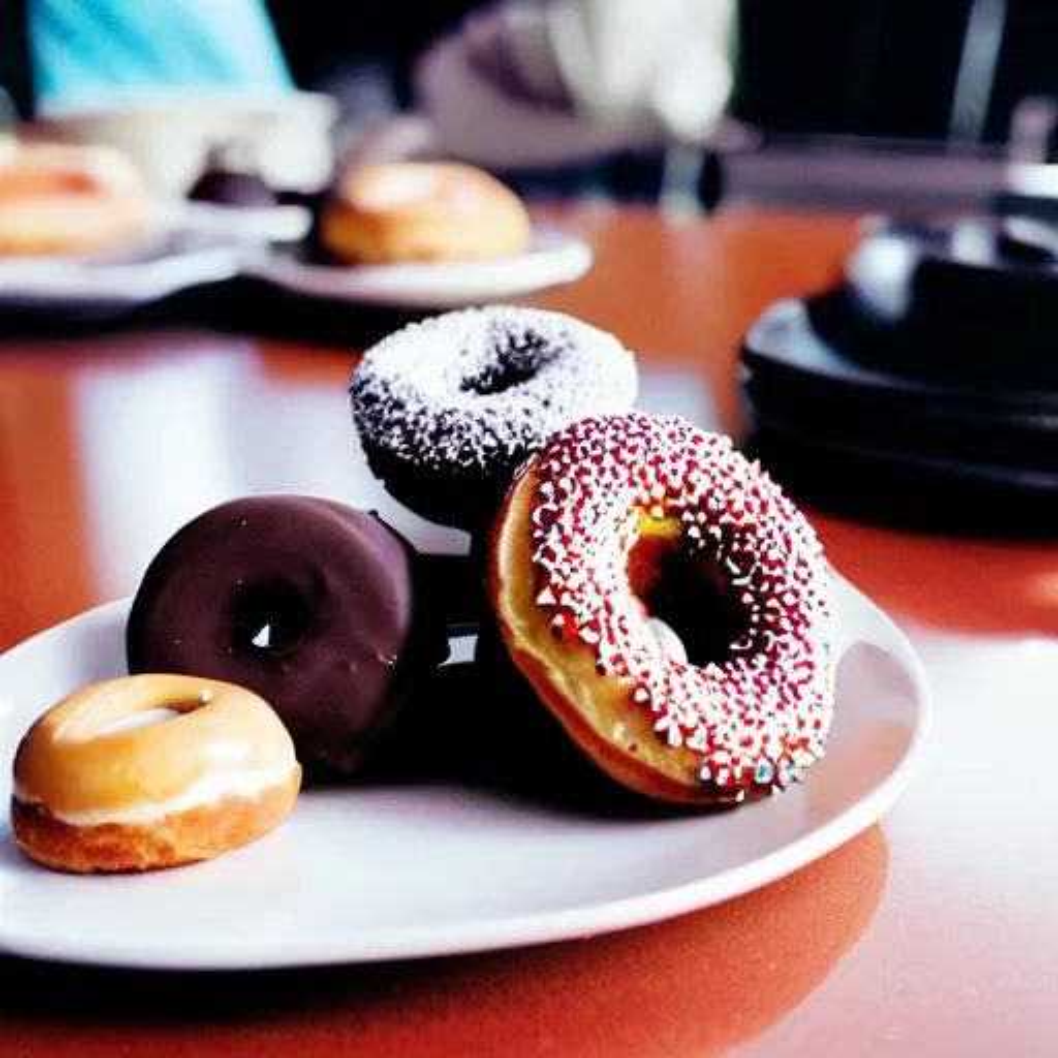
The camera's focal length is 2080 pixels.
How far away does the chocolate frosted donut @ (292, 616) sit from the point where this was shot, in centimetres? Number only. 53.0
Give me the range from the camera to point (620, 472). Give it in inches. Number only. 20.7
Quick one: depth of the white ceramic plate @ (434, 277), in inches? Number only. 39.9
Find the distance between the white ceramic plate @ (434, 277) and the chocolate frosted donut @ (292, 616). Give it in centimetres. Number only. 50.6
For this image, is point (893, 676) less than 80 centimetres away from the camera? yes
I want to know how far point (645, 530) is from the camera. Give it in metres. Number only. 0.537
